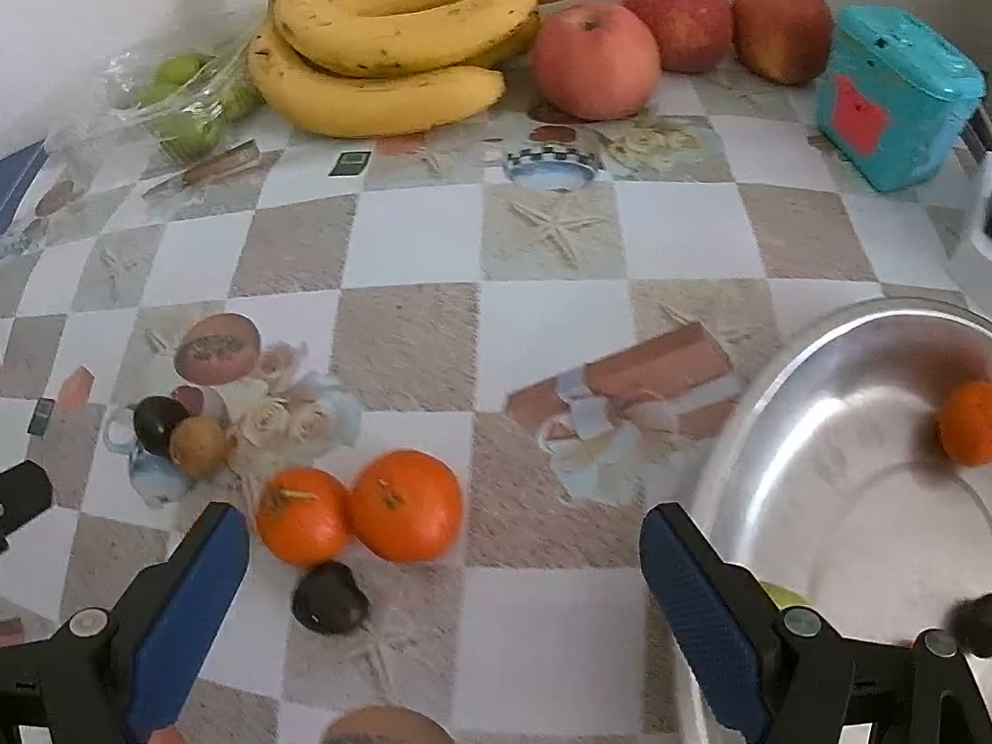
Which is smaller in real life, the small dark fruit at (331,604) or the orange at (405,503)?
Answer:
The small dark fruit.
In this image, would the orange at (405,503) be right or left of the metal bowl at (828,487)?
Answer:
Left.
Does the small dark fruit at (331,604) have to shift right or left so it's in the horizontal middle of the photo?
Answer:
Right.
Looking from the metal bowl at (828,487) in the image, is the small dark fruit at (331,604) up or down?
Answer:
Down.
